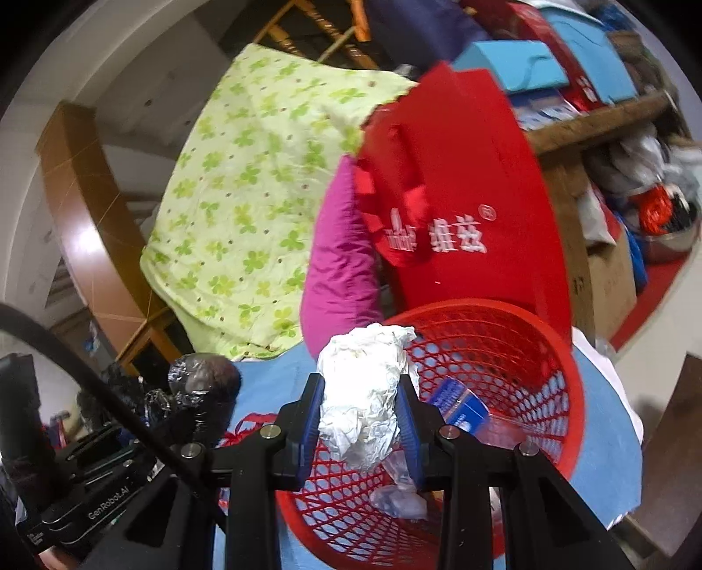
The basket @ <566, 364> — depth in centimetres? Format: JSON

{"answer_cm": 12.6}

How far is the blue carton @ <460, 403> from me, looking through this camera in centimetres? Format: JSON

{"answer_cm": 22.6}

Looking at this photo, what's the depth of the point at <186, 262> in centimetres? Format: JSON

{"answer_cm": 108.8}

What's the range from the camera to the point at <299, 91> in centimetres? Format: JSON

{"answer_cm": 68.7}

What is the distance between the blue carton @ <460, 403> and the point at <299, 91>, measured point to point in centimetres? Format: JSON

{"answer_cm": 99.7}

